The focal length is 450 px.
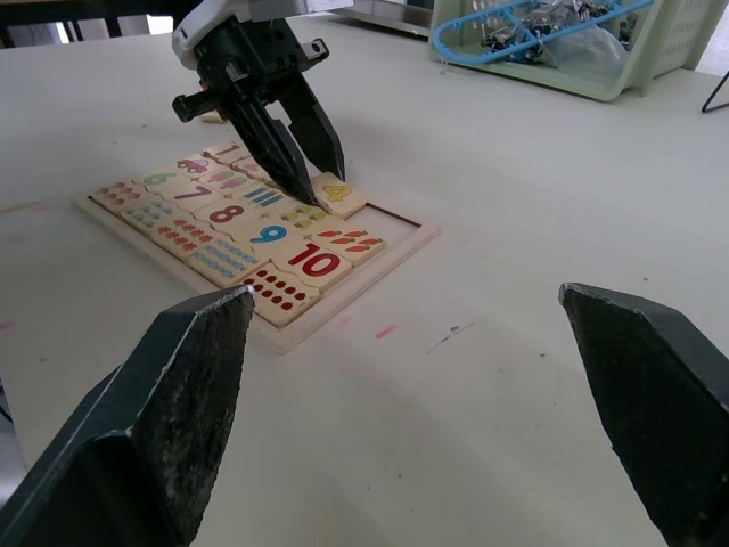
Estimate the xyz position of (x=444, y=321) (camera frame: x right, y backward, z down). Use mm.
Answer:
(37, -203, 22)

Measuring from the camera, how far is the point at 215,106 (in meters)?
0.258

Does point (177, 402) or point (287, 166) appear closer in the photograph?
point (177, 402)

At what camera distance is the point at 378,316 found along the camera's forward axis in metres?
0.206

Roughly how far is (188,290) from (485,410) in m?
0.147

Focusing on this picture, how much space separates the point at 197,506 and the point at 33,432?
126 millimetres

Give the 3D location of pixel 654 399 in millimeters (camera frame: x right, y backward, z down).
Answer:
(47, -71, 20)

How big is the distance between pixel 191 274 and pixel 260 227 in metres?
0.049

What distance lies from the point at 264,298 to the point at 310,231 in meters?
0.058

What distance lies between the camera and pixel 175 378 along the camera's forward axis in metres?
0.066

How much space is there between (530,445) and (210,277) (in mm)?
161

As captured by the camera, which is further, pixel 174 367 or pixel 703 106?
pixel 703 106

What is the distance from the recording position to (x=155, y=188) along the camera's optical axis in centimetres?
29.2

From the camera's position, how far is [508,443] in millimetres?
154

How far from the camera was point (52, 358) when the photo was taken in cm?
18.4

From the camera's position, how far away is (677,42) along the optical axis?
497mm

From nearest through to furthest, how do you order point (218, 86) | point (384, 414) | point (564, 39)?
point (384, 414) → point (218, 86) → point (564, 39)

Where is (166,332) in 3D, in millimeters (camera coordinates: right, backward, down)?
(-31, -71, 9)

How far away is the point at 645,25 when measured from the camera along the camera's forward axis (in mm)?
412

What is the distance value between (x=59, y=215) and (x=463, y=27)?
0.494 metres

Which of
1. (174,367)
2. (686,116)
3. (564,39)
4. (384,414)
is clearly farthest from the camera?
(564,39)

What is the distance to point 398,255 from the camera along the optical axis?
0.240 metres

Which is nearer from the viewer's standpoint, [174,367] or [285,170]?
[174,367]
